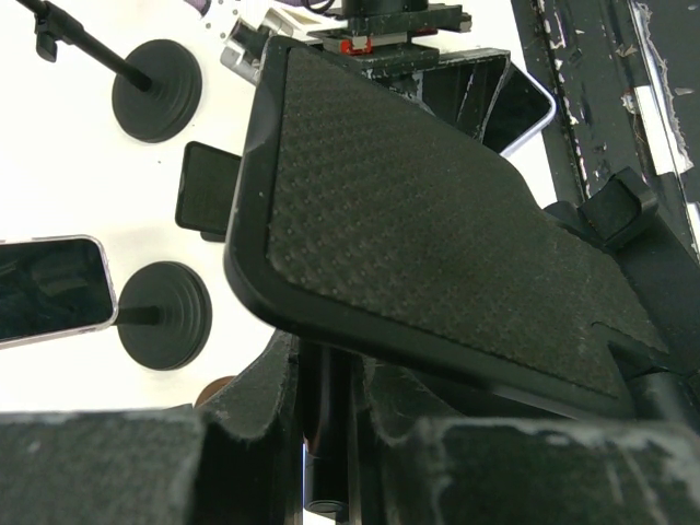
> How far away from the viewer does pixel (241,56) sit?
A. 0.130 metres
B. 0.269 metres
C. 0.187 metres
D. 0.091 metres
B.
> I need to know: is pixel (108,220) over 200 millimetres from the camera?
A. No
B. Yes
B.
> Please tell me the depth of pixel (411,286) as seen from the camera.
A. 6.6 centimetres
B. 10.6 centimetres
A.
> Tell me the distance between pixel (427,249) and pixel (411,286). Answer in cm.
0.9 centimetres
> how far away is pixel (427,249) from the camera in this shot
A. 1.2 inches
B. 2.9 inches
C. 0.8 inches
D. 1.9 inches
B.
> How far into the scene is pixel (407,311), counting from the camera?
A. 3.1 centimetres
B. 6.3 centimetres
B.
